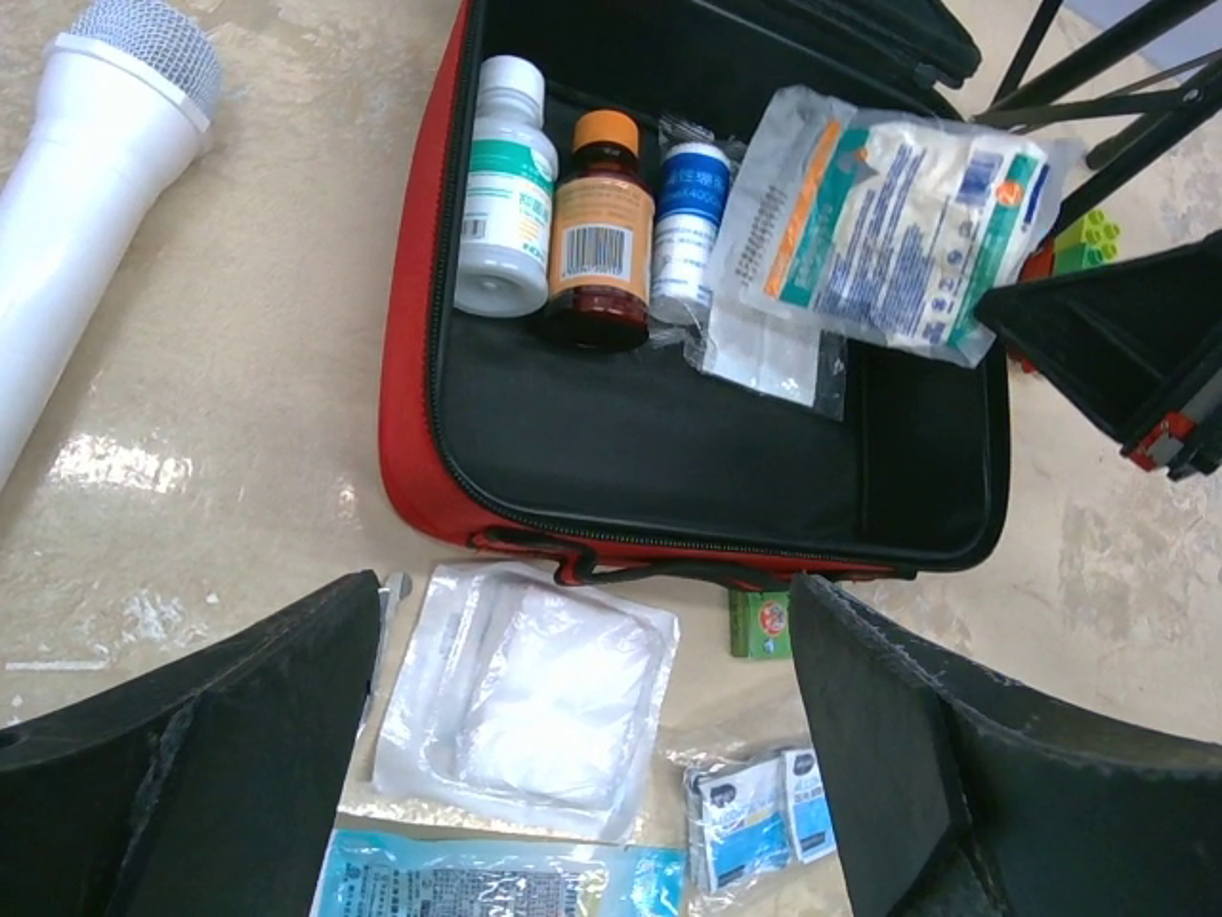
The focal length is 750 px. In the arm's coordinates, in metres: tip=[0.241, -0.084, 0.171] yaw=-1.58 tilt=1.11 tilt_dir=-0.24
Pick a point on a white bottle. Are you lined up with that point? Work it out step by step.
White bottle: pixel (510, 180)
Going straight down, the gripper lands at: (426, 605)
Gap right in the picture ≈ 0.011 m
Gap up in the picture ≈ 0.154 m
Picture right, in the arm's axes = (cos(yaw), sin(yaw)) = (cos(-1.58), sin(-1.58)) = (-0.009, -1.000)
Picture up, in the arm's axes = (-sin(yaw), cos(yaw)) = (1.000, -0.009)
Move = gap right × picture right + gap up × picture up = 0.011 × (-0.009, -1.000) + 0.154 × (1.000, -0.009) = (0.154, -0.012) m
Goal = tip + move = (0.241, -0.084) + (0.154, -0.012) = (0.395, -0.096) m
Length of the move = √(0.154² + (-0.012)²) = 0.154 m
Lined up (within 0.02 m)? 0.154 ≥ 0.02, so no
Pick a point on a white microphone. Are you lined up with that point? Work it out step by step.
White microphone: pixel (128, 90)
Going straight down, the gripper lands at: (426, 605)
Gap right in the picture ≈ -0.112 m
Gap up in the picture ≈ 0.156 m
Picture right, in the arm's axes = (cos(yaw), sin(yaw)) = (cos(-1.58), sin(-1.58)) = (-0.009, -1.000)
Picture up, in the arm's axes = (-sin(yaw), cos(yaw)) = (1.000, -0.009)
Move = gap right × picture right + gap up × picture up = -0.112 × (-0.009, -1.000) + 0.156 × (1.000, -0.009) = (0.157, 0.111) m
Goal = tip + move = (0.241, -0.084) + (0.157, 0.111) = (0.398, 0.027) m
Length of the move = √(0.157² + 0.111²) = 0.192 m
Lined up (within 0.02 m)? 0.192 ≥ 0.02, so no
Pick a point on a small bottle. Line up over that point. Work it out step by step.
Small bottle: pixel (604, 205)
Going straight down, the gripper lands at: (426, 605)
Gap right in the picture ≈ 0.050 m
Gap up in the picture ≈ 0.155 m
Picture right, in the arm's axes = (cos(yaw), sin(yaw)) = (cos(-1.58), sin(-1.58)) = (-0.009, -1.000)
Picture up, in the arm's axes = (-sin(yaw), cos(yaw)) = (1.000, -0.009)
Move = gap right × picture right + gap up × picture up = 0.050 × (-0.009, -1.000) + 0.155 × (1.000, -0.009) = (0.155, -0.051) m
Goal = tip + move = (0.241, -0.084) + (0.155, -0.051) = (0.396, -0.135) m
Length of the move = √(0.155² + (-0.051)²) = 0.163 m
Lined up already (within 0.02 m)? 0.163 ≥ 0.02, so no
